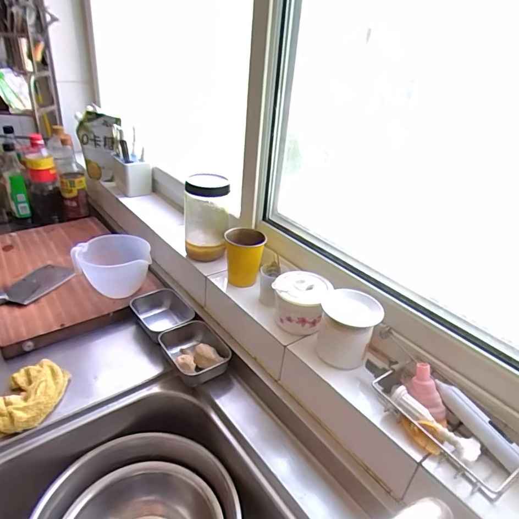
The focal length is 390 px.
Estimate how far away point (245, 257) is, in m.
0.753
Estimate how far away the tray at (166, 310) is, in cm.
86.3
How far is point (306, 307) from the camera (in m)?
0.647
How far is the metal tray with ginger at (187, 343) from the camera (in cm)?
76.9
